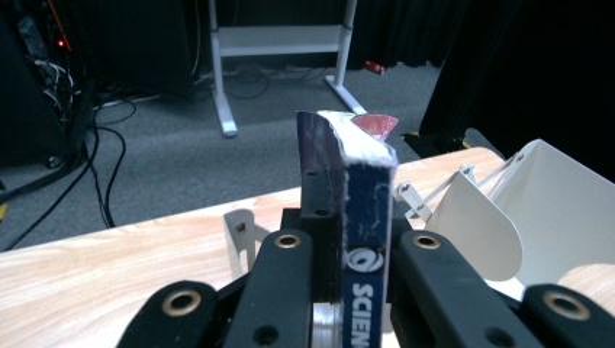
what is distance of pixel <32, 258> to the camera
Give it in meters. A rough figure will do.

0.4 meters

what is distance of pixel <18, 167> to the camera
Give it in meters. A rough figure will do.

1.3 meters

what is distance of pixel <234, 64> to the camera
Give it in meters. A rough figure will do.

2.1 meters

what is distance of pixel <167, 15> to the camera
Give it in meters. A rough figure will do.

1.3 meters

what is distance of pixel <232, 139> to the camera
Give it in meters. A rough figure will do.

1.5 meters

